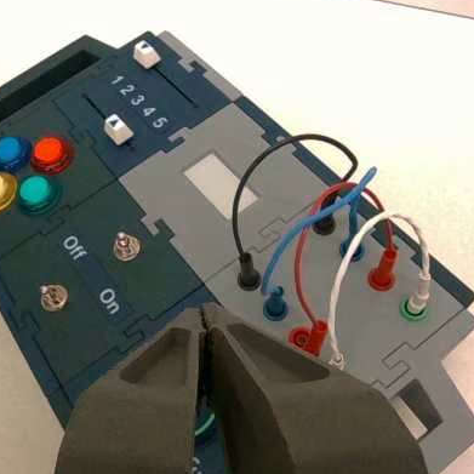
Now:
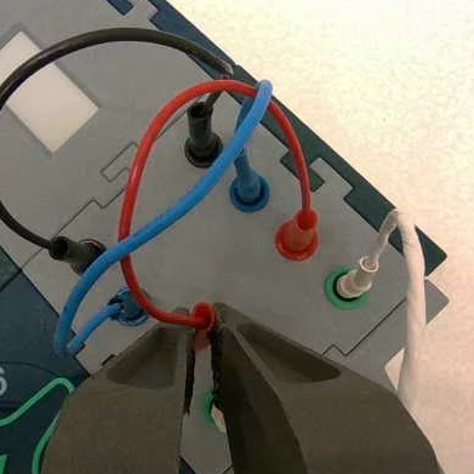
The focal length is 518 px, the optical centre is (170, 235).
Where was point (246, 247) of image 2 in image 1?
[349, 281]
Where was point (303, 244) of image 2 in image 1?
[385, 280]
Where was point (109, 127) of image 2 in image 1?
[265, 208]
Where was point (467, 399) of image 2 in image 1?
out of view
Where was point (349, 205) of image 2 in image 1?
[414, 262]
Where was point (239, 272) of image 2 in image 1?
[344, 295]
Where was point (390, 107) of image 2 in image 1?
[440, 232]
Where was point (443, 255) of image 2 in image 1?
out of view
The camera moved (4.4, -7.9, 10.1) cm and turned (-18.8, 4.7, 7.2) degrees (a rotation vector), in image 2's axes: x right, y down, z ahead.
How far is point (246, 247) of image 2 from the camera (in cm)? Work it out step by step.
Match in image 1: (349, 281)
Lens distortion: small
Without the rotation = (349, 281) rotated by (18.8, -4.7, -7.2) degrees = (301, 89)
Parallax in y = 89 − 247 = -158 px
Pixels from centre = 89 − 235 = -146 px
Depth = (focal length × move down − pixels from centre × move ahead) ÷ parallax = (518 × (-7.9) − (-146) × 10.1) ÷ (-158) = (-4092.2 − (-1474.6)) ÷ (-158) = -2617.6 ÷ (-158) = 16.6 cm
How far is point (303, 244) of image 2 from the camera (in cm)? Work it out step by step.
Match in image 1: (385, 280)
Lens distortion: small
Without the rotation = (385, 280) rotated by (18.8, -4.7, -7.2) degrees = (336, 84)
Parallax in y = 84 − 244 = -160 px
Pixels from centre = 84 − 235 = -151 px
Depth = (focal length × move down − pixels from centre × move ahead) ÷ parallax = (518 × (-7.9) − (-151) × 10.1) ÷ (-160) = (-4092.2 − (-1525.1)) ÷ (-160) = -2567.1 ÷ (-160) = 16.0 cm
